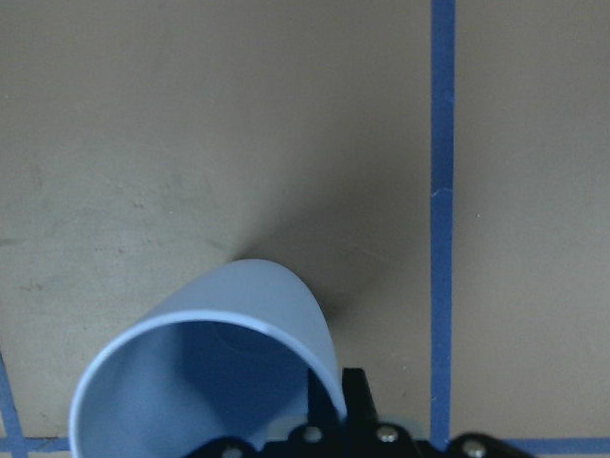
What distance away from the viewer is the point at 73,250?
0.761ft

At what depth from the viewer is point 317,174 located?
21.5 centimetres

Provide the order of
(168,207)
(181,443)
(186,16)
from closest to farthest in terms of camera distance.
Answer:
(181,443) < (186,16) < (168,207)

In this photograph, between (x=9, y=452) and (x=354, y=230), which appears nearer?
(x=354, y=230)

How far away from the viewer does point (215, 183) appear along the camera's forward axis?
0.219 metres

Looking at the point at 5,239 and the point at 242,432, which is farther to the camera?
the point at 5,239

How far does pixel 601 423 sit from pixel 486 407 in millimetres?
58

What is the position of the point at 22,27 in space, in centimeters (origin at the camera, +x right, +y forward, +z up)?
(-12.8, 20.8, 9.1)

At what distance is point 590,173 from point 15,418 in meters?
0.323

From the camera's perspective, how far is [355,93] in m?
0.205

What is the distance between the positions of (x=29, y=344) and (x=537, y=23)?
29.1 cm

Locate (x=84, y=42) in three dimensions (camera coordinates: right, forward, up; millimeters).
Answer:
(-99, 208, 84)

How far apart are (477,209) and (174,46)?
0.155m

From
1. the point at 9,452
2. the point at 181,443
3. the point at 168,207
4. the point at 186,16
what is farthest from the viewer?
the point at 9,452

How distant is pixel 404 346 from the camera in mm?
232

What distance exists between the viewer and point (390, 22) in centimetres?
19.7

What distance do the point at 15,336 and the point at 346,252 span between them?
0.597 feet

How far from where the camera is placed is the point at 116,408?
159 mm

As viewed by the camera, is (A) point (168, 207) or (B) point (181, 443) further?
(A) point (168, 207)

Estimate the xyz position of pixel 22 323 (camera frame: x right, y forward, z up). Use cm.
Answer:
(-15.0, 24.4, -5.0)

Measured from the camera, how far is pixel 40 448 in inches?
10.31

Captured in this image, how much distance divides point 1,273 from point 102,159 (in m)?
0.085

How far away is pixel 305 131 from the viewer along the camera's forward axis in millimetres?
210
